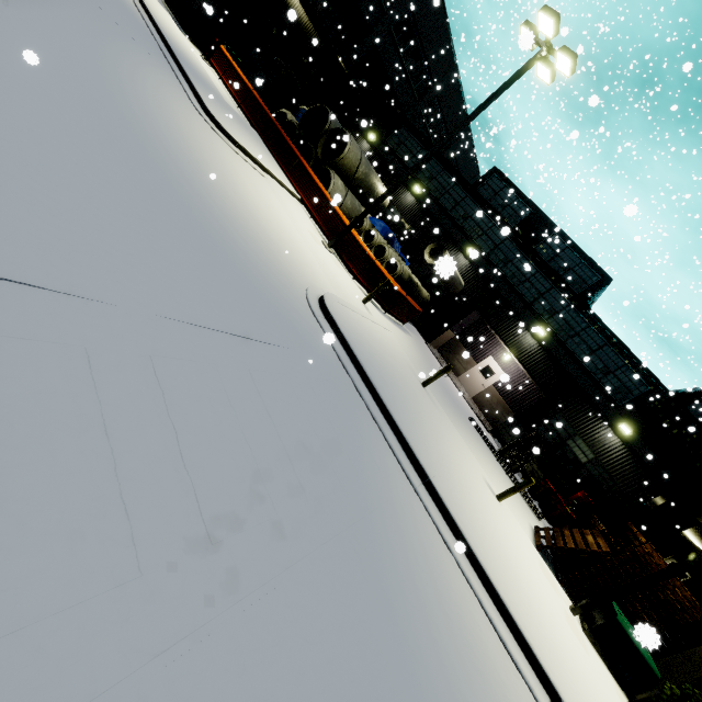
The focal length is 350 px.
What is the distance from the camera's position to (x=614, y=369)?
17.3m

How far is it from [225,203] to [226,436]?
254 inches

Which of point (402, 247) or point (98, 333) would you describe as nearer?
point (98, 333)

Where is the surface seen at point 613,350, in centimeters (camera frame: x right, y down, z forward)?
(1303, -3, 1741)

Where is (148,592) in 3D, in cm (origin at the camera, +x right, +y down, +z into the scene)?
(-131, 156, 227)

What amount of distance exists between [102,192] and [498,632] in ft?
28.9

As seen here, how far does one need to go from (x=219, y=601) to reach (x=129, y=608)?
0.65 meters

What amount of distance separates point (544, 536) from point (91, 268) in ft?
46.2

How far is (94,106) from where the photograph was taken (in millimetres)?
5898

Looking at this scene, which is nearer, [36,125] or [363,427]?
[36,125]

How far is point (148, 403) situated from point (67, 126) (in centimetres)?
449

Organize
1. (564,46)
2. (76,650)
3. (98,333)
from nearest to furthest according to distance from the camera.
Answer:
(76,650), (98,333), (564,46)

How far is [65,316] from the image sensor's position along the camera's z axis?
303 centimetres

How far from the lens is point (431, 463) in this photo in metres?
7.58

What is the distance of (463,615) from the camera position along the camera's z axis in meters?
5.27

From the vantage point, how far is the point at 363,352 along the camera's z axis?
342 inches

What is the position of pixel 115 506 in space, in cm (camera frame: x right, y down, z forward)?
(-163, 107, 243)

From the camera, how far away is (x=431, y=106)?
33062 mm

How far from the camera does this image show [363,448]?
6.03m

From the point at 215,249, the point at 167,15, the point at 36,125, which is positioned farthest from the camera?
the point at 167,15

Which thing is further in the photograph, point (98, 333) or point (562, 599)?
point (562, 599)

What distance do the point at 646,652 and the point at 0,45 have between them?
17379mm

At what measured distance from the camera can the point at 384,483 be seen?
585 cm
